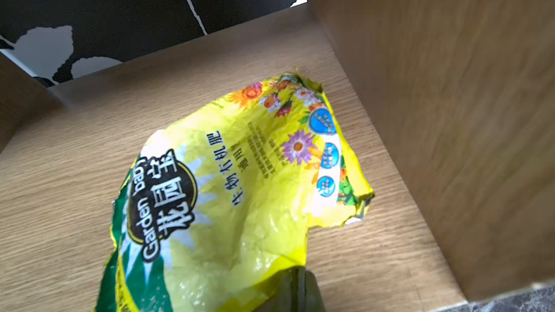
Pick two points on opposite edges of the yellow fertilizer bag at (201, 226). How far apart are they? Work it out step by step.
Physical size ≈ 12.1 cm
Edge pixels: (102, 280), (349, 147)
Size in pixels = √((349 - 102)² + (280 - 147)²) = 281 px
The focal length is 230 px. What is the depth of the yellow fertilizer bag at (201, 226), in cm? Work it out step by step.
Distance from the camera = focal length × physical size / size in pixels = 230 × 12.1 / 281 = 9.9 cm
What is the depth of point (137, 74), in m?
0.233
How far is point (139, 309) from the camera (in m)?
0.083
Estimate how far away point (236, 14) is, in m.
0.320
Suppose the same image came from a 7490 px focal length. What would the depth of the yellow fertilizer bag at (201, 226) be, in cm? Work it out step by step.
Distance from the camera = focal length × physical size / size in pixels = 7490 × 12.1 / 281 = 322.5 cm
